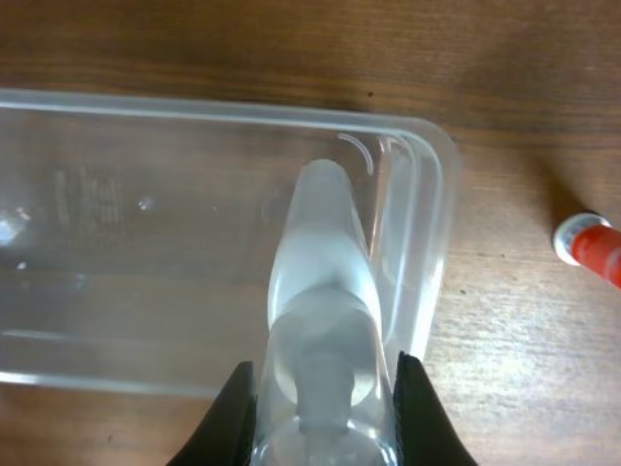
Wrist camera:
How far back from the lens is point 496,445? Answer in cm. Tell me briefly.
Depth: 33.6 centimeters.

Looking at this photo, what's the depth of point 12,315? Answer in cm. Tell me briefly.
About 29.8 centimeters.

Would point 175,275 be farther from the viewpoint than point 211,18?
yes

Taking depth into account, what's the distance between point 12,315 and point 211,293? Answer in cm. Tell me briefly.
approx 15.0 centimeters

What's the depth to point 211,293? Answer in cm. Tell me briefly.
That's 29.1 centimeters.

Tell me if point 88,44 is beyond 34 centimeters from the camera.
no

